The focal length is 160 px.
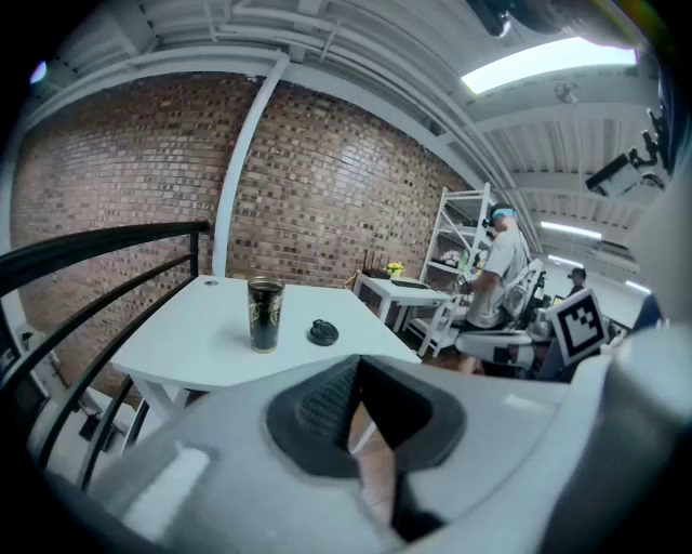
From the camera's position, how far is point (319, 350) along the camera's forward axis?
409 millimetres

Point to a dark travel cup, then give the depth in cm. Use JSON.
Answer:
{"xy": [266, 315], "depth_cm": 31.4}

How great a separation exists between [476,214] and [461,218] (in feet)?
0.691

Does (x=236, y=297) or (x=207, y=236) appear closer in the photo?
(x=236, y=297)

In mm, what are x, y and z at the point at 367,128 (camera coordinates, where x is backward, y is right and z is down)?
(-1174, 144, -1330)

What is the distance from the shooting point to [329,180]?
123.2 cm

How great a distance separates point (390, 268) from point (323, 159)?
1.120 metres

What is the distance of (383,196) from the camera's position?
145.1 centimetres

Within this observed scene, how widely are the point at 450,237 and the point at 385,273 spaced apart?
1.101 m

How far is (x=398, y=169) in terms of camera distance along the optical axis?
141.3 centimetres

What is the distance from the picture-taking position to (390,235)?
161.3 centimetres

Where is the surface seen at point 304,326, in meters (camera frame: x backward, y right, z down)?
(-0.495, -0.149, 0.164)

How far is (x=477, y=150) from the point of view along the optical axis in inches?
53.07

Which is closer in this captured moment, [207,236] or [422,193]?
[207,236]

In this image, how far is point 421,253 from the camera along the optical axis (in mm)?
1845

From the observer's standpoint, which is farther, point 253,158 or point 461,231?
point 461,231

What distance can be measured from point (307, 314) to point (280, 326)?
12.5 centimetres

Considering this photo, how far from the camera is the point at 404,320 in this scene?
79.43 inches
